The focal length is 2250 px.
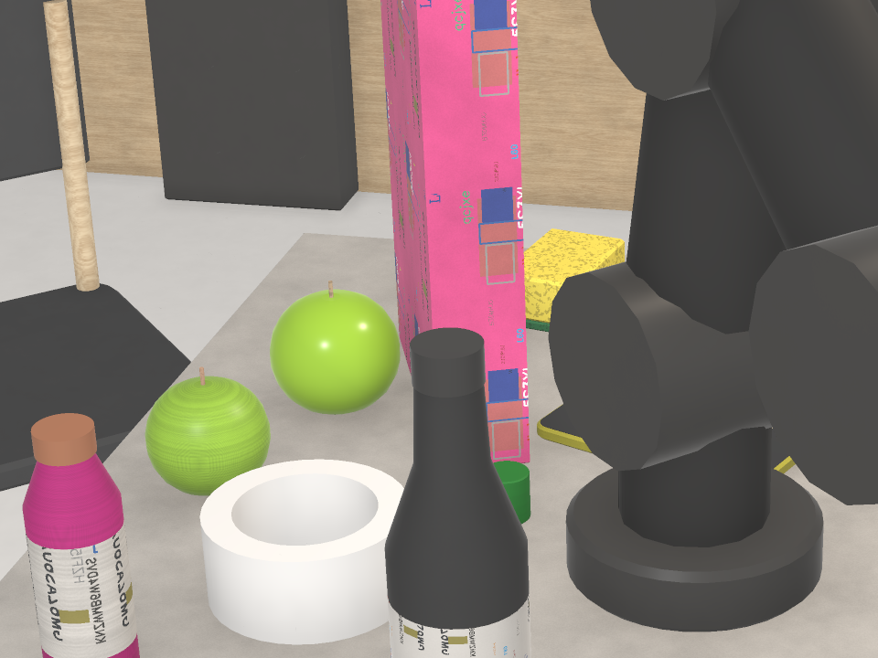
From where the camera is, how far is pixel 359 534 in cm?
113.4

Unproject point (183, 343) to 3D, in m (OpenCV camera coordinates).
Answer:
(-0.418, 0.023, 3.678)

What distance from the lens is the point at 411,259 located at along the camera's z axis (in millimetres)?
1334

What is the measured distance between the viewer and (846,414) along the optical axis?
2.746ft

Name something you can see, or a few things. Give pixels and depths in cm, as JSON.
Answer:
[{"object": "bottle", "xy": [455, 519], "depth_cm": 91.2}]

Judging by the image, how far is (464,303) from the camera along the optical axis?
1249 mm

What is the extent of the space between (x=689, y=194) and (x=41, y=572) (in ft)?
1.18

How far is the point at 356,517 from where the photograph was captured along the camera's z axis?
1196 mm

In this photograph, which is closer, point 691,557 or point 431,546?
point 431,546

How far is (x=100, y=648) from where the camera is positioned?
3.597 feet

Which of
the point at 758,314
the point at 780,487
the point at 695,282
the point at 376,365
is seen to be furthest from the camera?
the point at 376,365

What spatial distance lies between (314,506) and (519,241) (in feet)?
0.61

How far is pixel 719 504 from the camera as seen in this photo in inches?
44.25

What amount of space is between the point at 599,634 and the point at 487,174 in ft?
0.85

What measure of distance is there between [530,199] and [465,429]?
3.28 m

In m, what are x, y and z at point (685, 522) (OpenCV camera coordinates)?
(0.124, 0.097, 1.128)

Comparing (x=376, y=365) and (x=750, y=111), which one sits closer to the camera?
(x=750, y=111)

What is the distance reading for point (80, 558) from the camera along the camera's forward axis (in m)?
1.07
